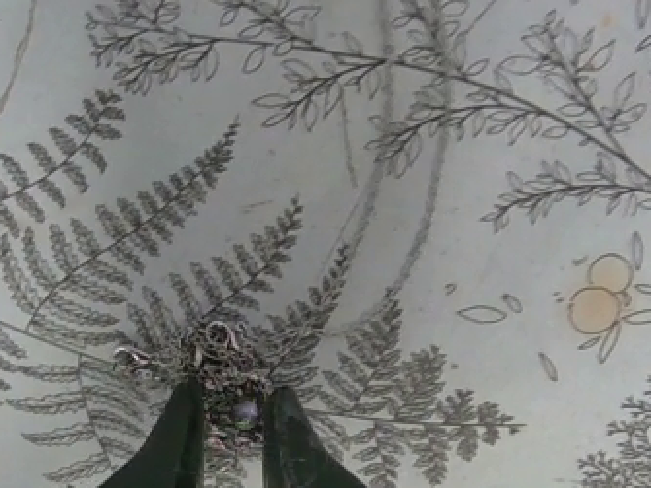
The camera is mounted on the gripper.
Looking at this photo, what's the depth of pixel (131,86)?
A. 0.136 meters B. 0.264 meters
A. 0.136 meters
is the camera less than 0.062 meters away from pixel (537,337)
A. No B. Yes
A. No
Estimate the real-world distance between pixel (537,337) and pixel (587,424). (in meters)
0.023 meters
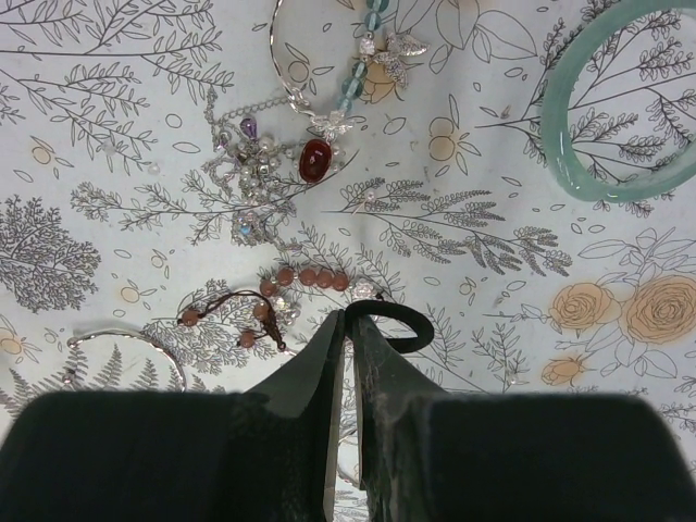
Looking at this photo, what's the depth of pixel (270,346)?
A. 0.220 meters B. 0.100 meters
A. 0.220 meters
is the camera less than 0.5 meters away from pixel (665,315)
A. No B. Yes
B. Yes
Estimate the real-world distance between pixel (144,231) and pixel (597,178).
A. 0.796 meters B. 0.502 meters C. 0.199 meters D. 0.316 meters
C. 0.199 meters
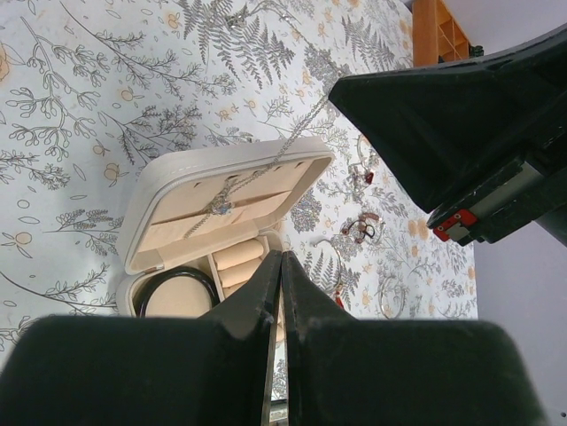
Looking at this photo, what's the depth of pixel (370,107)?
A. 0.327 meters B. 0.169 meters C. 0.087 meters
B. 0.169 meters
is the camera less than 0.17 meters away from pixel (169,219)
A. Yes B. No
B. No
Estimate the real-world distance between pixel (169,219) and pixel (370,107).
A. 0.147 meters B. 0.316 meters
A. 0.147 meters
